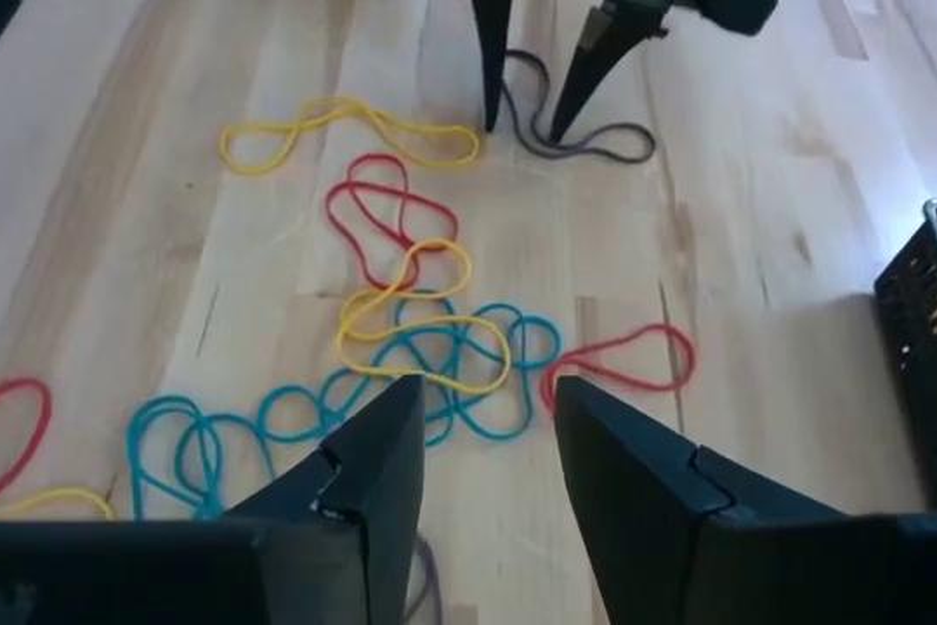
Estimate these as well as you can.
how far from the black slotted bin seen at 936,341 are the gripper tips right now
9.4 in.

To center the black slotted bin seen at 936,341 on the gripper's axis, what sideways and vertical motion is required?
7.8 in right, 1.7 in down.

